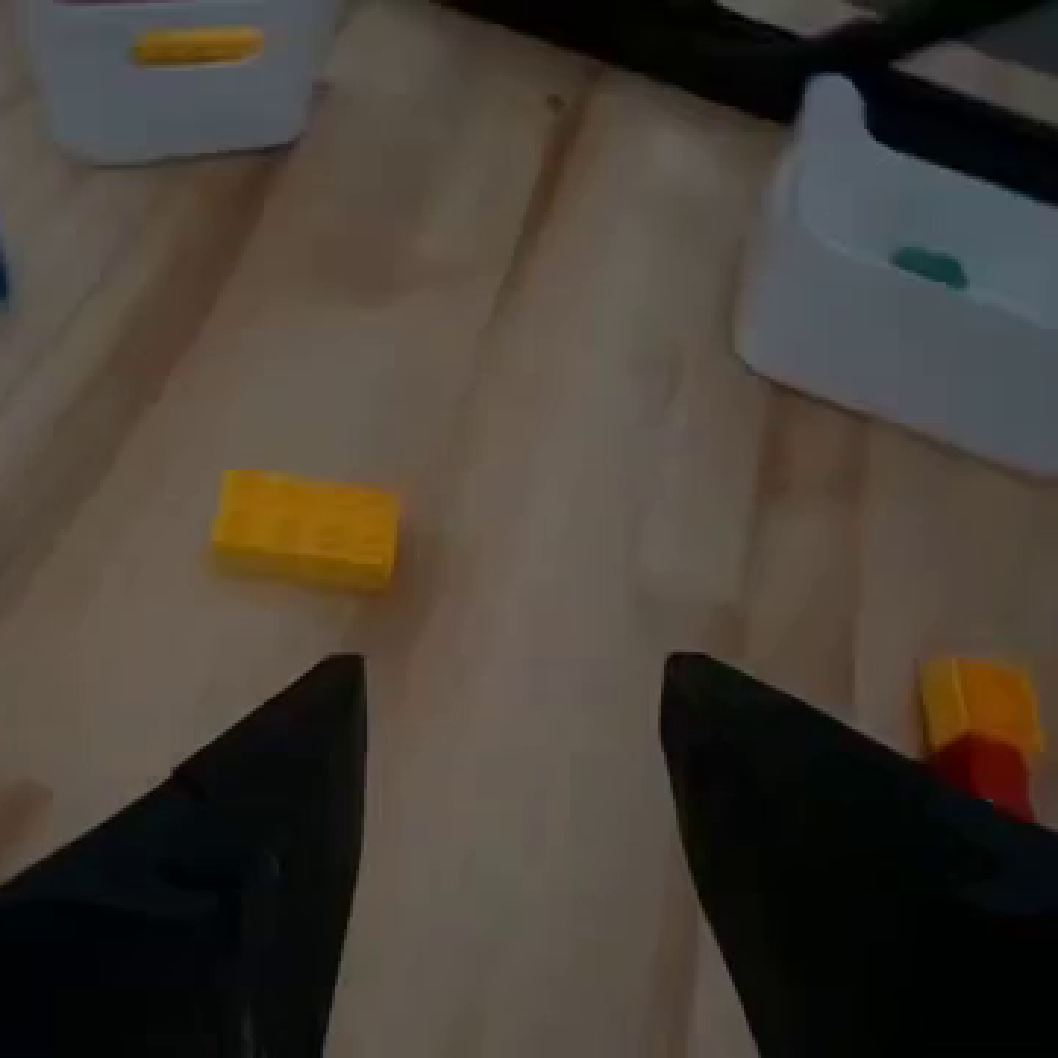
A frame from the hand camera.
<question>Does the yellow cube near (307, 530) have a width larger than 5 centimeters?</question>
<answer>Nope</answer>
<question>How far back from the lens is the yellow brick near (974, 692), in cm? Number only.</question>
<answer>34.6</answer>
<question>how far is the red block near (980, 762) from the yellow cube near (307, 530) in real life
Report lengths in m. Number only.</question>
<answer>0.244</answer>
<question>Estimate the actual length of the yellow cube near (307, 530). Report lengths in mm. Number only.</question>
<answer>63</answer>
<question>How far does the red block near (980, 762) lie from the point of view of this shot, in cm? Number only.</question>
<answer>32.2</answer>
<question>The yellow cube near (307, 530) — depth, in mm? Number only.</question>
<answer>336</answer>
